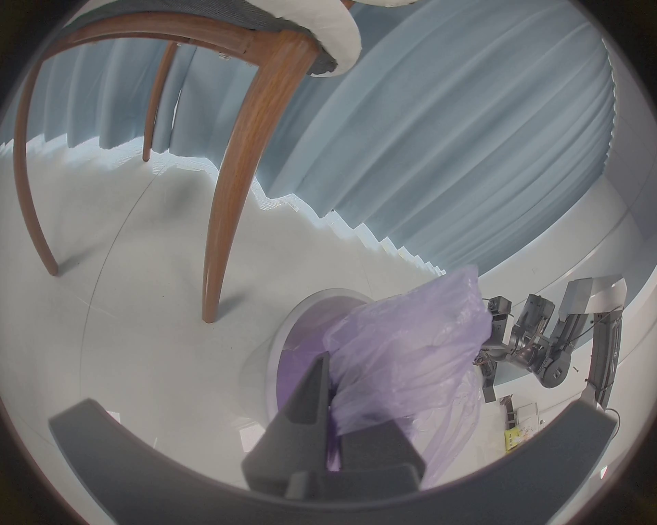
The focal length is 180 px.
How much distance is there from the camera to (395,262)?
0.99 meters

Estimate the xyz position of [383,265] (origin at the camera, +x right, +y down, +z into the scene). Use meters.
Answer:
(0.274, 0.010, 0.879)

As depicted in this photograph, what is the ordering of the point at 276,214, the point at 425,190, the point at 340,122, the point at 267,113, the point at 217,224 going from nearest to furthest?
1. the point at 267,113
2. the point at 217,224
3. the point at 340,122
4. the point at 276,214
5. the point at 425,190

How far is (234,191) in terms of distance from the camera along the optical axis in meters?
0.12

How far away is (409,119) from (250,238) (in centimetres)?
57.9

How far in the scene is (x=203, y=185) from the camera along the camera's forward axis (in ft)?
1.50

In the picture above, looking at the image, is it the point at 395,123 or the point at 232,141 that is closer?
the point at 232,141

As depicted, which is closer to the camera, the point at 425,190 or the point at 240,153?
the point at 240,153

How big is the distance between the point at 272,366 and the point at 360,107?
0.66m

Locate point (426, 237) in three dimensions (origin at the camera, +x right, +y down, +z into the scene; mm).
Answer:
(614, -168, 1038)

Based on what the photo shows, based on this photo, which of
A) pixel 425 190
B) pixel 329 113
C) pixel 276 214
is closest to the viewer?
pixel 329 113

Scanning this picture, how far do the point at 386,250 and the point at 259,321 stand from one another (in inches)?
32.26

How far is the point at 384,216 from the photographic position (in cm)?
84.2

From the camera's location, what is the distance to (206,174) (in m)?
0.49

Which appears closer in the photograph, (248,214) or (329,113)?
(329,113)

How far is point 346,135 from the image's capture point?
0.50 meters

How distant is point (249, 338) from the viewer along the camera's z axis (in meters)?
0.34

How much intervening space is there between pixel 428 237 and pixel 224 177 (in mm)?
1168

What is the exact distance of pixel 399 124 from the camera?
0.42 metres

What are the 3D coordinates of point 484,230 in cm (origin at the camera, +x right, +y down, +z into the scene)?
(119.2, -25.3, 108.1)

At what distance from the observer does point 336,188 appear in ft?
1.99

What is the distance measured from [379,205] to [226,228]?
65.0 centimetres

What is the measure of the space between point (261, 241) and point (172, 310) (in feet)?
0.97
